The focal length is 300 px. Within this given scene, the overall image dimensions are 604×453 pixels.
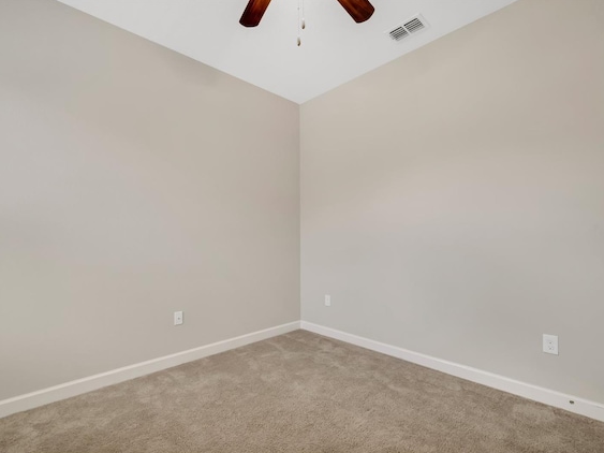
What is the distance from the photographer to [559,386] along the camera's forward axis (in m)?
1.81

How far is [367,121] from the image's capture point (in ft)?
9.36

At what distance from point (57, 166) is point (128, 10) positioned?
46.4 inches

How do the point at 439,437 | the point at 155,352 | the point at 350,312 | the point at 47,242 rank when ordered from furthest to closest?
the point at 350,312, the point at 155,352, the point at 47,242, the point at 439,437

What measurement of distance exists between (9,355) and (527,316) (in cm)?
320

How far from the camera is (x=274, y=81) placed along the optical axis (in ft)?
9.92

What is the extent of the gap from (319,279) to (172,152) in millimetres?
1892

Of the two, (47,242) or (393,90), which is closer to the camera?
(47,242)

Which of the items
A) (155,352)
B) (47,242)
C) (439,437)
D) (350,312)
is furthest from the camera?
(350,312)

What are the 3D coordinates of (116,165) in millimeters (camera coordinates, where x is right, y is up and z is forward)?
(-1359, 445, 2225)

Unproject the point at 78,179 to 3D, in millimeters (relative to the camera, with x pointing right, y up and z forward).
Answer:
(-1517, 319, 2068)

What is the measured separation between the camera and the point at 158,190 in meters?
2.42

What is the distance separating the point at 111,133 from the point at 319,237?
2.07 metres

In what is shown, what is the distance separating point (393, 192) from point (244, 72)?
1.79m

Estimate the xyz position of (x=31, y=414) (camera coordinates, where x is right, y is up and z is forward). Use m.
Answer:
(-1.59, -1.11, 1.79)

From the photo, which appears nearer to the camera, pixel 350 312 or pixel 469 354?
pixel 469 354

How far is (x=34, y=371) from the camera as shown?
189 centimetres

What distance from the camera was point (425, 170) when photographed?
2.45m

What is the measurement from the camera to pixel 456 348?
2.25 m

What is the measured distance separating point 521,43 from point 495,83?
10.1 inches

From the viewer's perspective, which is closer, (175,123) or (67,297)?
(67,297)

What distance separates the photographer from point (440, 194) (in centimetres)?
236

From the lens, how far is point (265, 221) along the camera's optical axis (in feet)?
10.4
